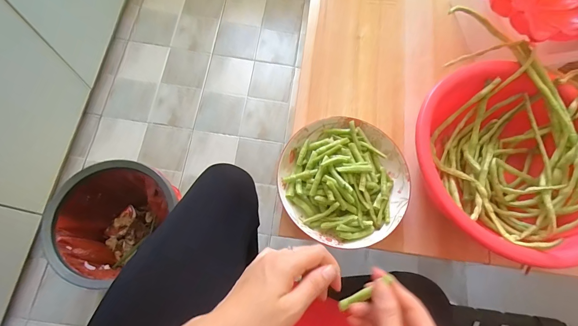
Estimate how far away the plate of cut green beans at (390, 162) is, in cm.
43.1
